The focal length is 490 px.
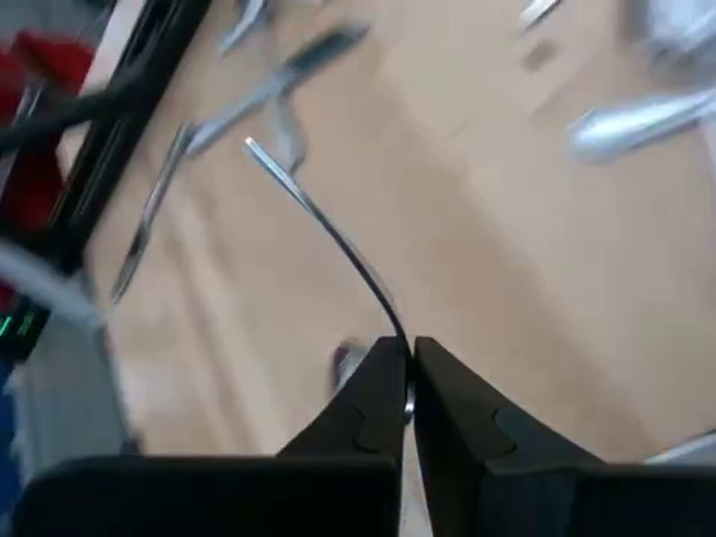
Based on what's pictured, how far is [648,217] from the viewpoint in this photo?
19.4 centimetres

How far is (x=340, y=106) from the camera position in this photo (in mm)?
315

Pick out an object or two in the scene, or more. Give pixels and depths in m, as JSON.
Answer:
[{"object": "thin curved handle", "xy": [327, 224], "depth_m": 0.316}]

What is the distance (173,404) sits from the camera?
43.5 cm

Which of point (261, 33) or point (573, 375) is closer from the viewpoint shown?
point (573, 375)

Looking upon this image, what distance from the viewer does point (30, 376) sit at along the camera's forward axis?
3099 mm

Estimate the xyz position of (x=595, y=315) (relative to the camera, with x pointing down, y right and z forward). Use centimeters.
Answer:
(2.0, 10.1, 20.5)

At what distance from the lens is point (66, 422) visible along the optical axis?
8.944 ft

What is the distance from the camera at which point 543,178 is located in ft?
0.73

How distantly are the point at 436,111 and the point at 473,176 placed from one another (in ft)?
0.15

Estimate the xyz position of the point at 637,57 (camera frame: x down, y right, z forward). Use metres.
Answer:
(-0.088, 0.116, 0.200)

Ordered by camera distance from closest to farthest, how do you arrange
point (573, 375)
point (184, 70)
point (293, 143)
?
point (573, 375)
point (293, 143)
point (184, 70)

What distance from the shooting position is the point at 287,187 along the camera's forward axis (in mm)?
345

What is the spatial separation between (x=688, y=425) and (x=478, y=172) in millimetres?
142

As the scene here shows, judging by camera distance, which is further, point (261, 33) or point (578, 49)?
point (261, 33)

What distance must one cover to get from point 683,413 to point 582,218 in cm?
8.6

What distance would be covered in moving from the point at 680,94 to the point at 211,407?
1.216ft

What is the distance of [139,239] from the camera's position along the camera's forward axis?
501mm
